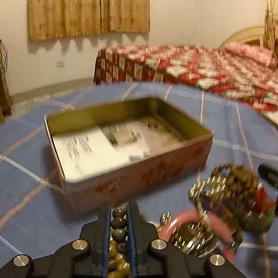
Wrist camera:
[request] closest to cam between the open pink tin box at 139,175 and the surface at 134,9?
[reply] the open pink tin box at 139,175
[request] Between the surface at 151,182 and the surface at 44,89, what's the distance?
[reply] around 2.29 meters
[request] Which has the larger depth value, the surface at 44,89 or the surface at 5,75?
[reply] the surface at 44,89
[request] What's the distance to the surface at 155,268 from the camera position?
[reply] around 0.06 meters
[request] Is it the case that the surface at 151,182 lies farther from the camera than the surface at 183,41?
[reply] no
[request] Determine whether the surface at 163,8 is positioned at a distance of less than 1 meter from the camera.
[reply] no
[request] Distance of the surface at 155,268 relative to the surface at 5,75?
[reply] around 2.33 meters
